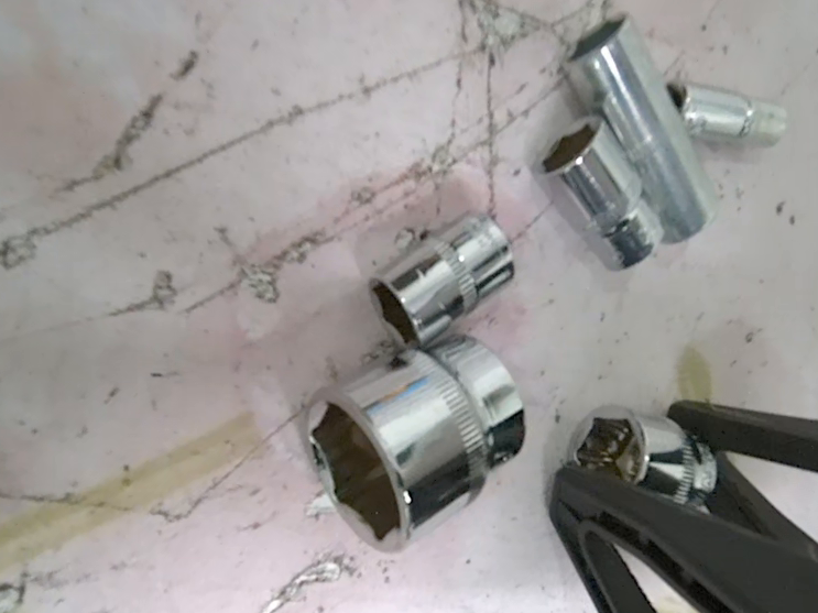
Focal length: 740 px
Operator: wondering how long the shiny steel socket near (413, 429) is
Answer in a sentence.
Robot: It's 4.1 cm long.
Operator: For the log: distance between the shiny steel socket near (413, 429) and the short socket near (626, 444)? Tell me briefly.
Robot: About 7.5 cm apart.
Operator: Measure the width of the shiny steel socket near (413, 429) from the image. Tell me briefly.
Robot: Looks like 2.9 cm.
